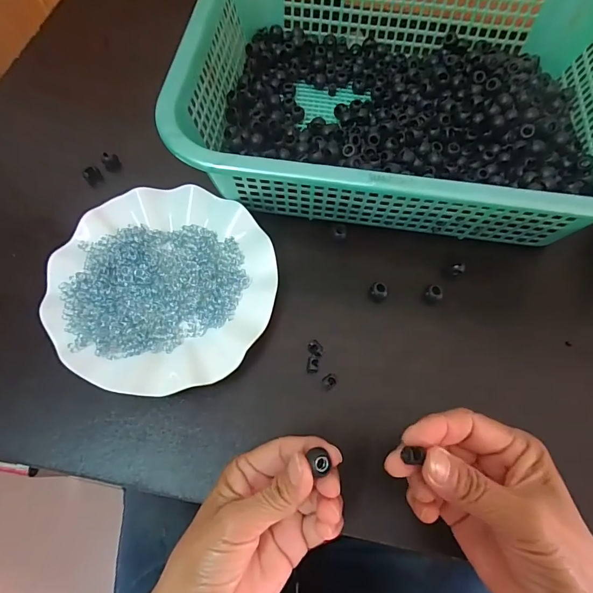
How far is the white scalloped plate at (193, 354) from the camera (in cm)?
32.8
